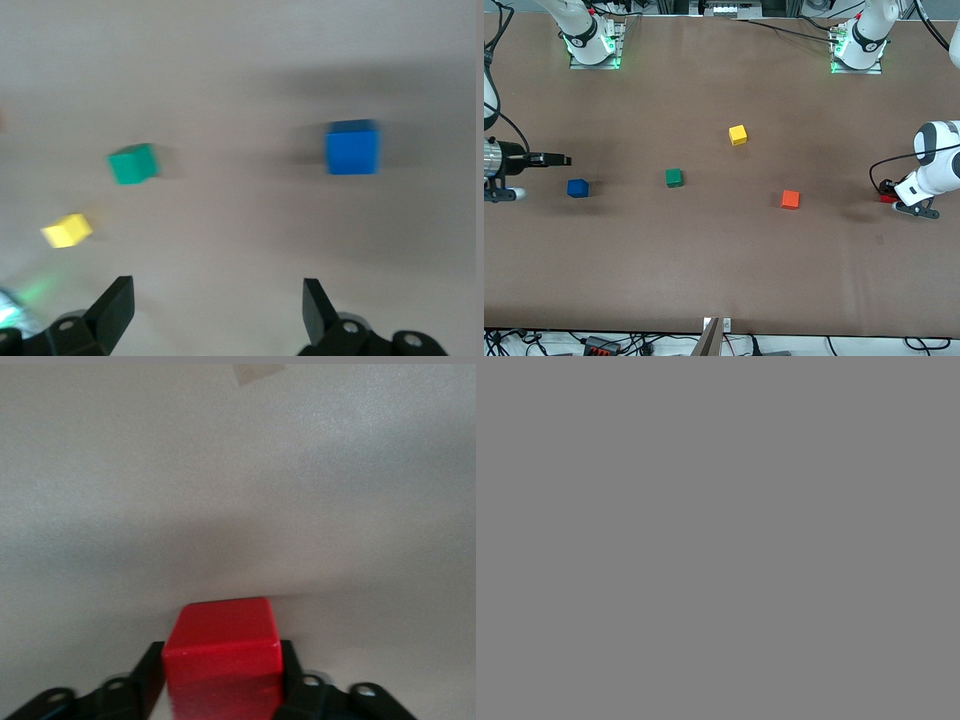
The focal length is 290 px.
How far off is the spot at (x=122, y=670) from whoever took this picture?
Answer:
Estimated at 6.5 inches.
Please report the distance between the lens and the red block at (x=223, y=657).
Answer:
The red block at (x=223, y=657) sits about 4.7 inches away.
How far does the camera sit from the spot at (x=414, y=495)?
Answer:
Approximately 5.9 inches.
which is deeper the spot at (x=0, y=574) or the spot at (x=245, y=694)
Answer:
Probably the spot at (x=0, y=574).
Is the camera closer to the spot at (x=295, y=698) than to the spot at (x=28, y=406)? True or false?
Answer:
True.
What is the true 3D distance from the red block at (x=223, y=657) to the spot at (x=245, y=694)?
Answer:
Around 0.8 inches.
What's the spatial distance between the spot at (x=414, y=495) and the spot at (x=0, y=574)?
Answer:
Best guess: 8.8 inches.
